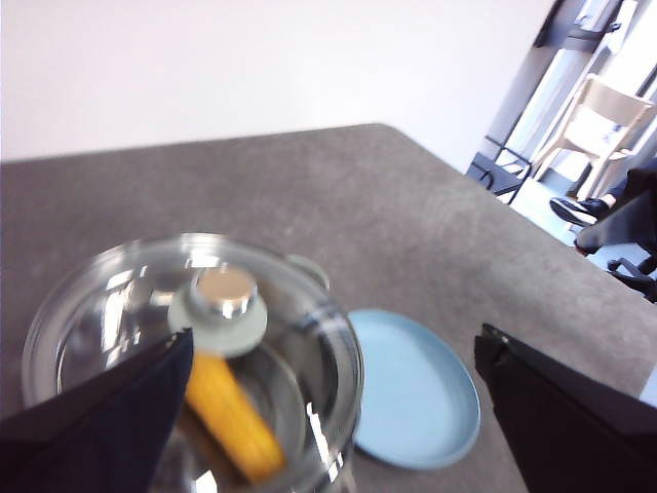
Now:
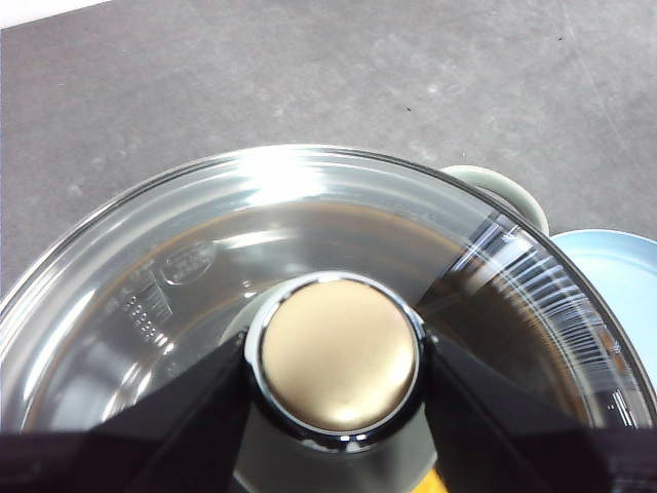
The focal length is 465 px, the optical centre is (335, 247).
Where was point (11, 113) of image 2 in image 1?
out of view
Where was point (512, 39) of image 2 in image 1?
[340, 208]
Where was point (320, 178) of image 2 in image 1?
[218, 251]
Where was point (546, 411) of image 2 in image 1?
on the gripper
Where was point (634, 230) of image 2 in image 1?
[403, 317]
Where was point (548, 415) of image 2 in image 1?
on the gripper
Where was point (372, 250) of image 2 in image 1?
hidden
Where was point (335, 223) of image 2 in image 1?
hidden
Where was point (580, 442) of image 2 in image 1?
on the gripper
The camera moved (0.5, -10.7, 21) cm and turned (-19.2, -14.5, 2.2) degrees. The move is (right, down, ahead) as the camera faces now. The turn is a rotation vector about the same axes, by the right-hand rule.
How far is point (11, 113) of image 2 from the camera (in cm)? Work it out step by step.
In image 1: out of view, so can't triangulate
Estimated depth: about 40.1 cm
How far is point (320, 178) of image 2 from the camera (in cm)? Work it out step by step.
In image 1: (218, 251)
Lens distortion: small
With the camera's turn undone = (218, 251) rotated by (19.2, 14.5, -2.2) degrees = (333, 94)
Parallax in y = 94 - 178 = -84 px
Pixels from centre = 94 - 247 = -153 px
Depth = (focal length * move down - pixels from centre * move ahead) / parallax = (465 * (-10.7) - (-153) * 21) / (-84) = (-4975.5 - (-3213)) / (-84) = -1762.5 / (-84) = 21.0 cm
